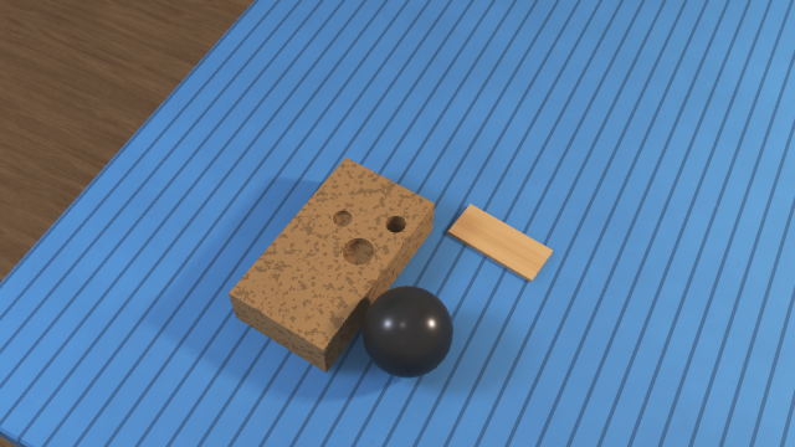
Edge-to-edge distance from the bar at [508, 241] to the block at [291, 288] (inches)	0.4 inches
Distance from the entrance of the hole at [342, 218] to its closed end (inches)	0.2 inches
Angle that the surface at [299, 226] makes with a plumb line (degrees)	90°
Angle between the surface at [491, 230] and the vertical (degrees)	90°
